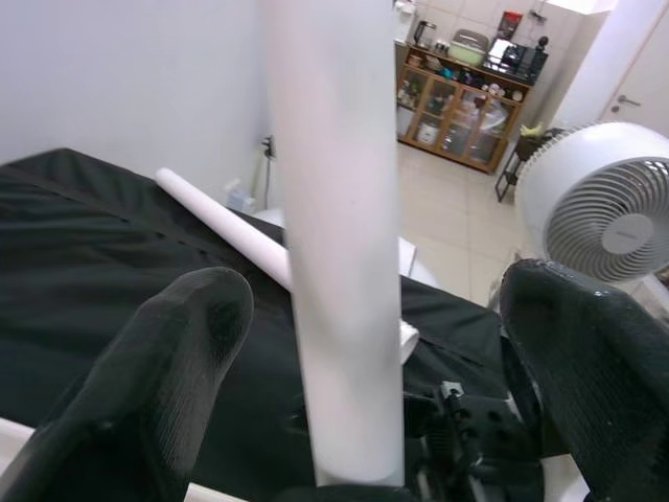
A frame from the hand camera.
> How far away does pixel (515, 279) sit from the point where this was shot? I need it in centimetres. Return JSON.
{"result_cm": 9.5}
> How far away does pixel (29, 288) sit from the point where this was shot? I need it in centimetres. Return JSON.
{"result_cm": 36.3}
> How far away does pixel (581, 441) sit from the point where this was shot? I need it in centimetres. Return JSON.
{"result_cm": 7.2}
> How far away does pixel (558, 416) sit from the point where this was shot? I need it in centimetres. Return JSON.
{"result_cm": 7.9}
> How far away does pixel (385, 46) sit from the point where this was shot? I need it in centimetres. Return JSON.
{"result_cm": 11.4}
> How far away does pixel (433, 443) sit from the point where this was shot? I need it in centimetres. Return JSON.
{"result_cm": 19.2}
